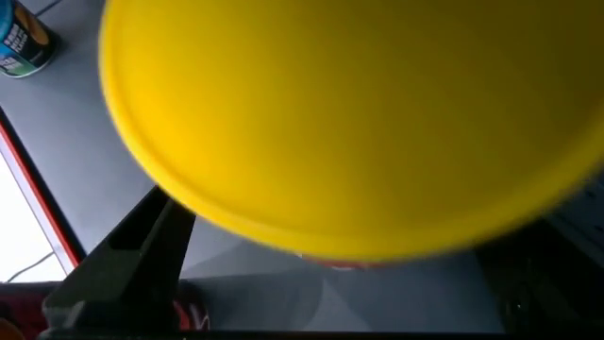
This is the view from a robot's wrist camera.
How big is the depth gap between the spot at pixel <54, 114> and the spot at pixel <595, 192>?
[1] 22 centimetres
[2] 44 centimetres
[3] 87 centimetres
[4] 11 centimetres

[4] 11 centimetres

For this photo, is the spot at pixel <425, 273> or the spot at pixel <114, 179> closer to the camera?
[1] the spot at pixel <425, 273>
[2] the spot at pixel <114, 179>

[1] the spot at pixel <425, 273>

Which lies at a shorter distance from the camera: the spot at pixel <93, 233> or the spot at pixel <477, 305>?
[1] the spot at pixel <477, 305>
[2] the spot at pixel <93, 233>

[1] the spot at pixel <477, 305>

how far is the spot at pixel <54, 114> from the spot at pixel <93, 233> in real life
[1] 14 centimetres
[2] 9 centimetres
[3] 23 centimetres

[1] 14 centimetres

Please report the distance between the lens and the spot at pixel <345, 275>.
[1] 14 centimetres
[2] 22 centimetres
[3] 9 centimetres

[2] 22 centimetres

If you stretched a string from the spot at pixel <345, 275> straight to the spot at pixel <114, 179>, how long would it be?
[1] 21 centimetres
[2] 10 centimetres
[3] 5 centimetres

[1] 21 centimetres

